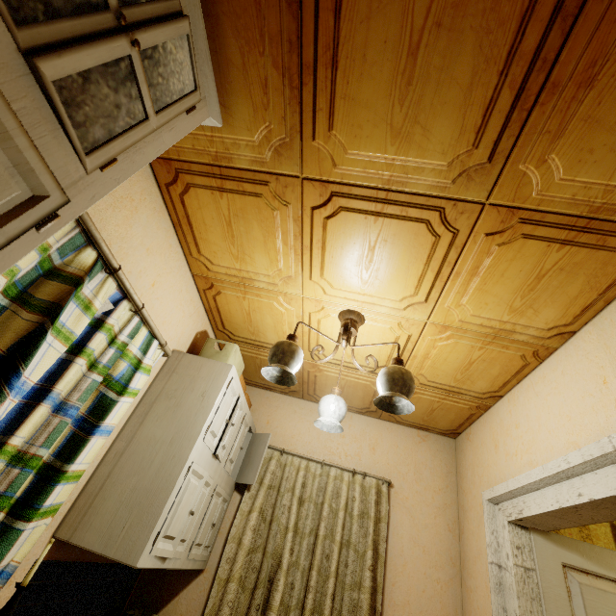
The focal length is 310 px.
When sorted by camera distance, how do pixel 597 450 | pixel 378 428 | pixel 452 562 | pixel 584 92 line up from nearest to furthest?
1. pixel 584 92
2. pixel 597 450
3. pixel 452 562
4. pixel 378 428

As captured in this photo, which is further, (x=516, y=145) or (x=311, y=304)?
(x=311, y=304)

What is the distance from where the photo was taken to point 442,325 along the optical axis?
197 cm

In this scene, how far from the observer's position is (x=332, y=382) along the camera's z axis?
2.92 meters

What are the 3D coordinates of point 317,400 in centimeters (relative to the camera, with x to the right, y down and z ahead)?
(10, 100, 331)

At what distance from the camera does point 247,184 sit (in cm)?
158

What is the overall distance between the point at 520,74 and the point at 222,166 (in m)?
1.24

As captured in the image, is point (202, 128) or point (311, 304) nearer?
point (202, 128)

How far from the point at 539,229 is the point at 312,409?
2607 mm

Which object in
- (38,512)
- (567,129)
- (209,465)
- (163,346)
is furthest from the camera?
(209,465)

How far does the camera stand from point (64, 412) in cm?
135

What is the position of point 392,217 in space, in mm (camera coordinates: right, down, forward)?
(411, -444, 1504)

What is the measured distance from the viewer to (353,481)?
277cm

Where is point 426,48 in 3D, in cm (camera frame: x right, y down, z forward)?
(39, -86, 102)

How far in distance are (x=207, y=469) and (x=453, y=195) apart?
2.16m

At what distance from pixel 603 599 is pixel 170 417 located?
269cm

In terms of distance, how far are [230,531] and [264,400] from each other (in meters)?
1.18

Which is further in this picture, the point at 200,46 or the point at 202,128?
the point at 202,128

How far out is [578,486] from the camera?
1.49 meters

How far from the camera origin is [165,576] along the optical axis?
7.95 feet

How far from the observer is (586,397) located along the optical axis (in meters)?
1.57

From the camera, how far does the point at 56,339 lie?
122cm

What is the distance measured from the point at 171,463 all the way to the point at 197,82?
6.02ft
